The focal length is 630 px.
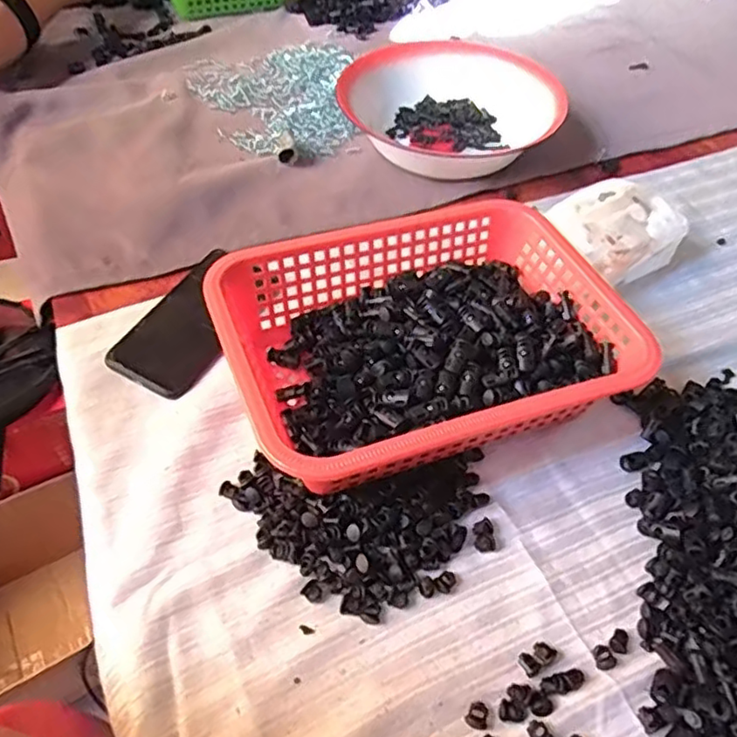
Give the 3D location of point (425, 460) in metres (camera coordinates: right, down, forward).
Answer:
(0.041, 0.066, 0.451)

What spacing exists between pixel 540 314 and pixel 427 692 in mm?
291

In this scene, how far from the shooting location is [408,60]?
2.465 feet

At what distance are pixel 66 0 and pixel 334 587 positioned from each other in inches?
33.45

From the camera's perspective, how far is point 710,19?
992mm

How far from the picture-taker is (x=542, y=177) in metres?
0.711

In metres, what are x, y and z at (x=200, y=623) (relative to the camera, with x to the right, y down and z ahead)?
(-0.108, 0.164, 0.402)

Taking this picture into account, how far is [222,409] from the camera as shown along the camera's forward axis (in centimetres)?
49.4

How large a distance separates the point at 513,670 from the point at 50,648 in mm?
713

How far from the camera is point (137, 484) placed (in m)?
0.457

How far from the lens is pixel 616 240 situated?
1.827ft

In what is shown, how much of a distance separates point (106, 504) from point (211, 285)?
0.175m

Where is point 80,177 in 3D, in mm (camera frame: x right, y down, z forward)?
(-300, -199, 653)

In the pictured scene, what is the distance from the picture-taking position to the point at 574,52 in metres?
0.890

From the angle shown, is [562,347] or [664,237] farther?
[664,237]

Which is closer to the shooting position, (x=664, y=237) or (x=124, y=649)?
(x=124, y=649)

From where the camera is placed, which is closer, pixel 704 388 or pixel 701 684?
pixel 701 684

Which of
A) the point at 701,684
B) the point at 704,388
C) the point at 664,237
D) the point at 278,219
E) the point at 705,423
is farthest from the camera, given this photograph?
the point at 278,219

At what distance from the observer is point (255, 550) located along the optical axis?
43.0 cm

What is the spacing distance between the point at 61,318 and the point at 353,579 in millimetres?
341

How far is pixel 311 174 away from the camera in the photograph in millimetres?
690

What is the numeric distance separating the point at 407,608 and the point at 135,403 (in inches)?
10.36

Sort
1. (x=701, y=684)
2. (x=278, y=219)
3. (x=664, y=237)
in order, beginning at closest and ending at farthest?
1. (x=701, y=684)
2. (x=664, y=237)
3. (x=278, y=219)
